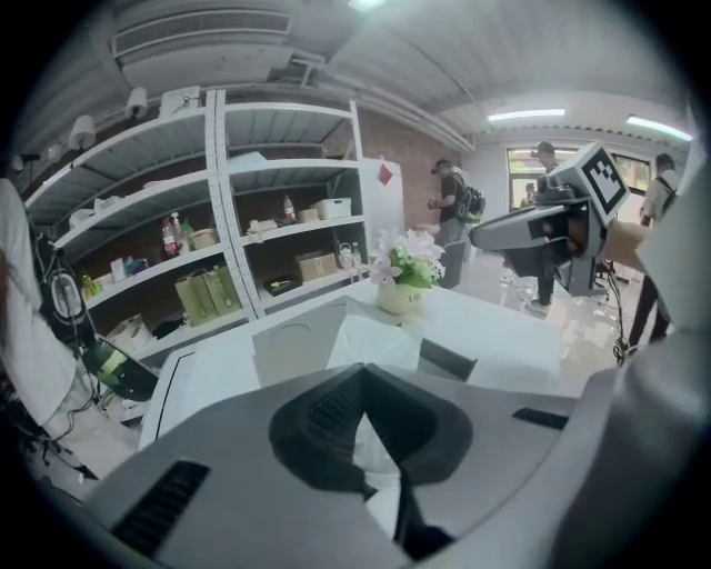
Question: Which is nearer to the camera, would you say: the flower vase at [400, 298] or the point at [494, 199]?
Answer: the flower vase at [400, 298]

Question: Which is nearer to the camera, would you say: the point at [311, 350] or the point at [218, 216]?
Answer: the point at [311, 350]

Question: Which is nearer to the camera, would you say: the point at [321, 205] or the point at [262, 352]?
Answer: the point at [262, 352]

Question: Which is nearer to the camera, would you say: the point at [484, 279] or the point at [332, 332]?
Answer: the point at [332, 332]

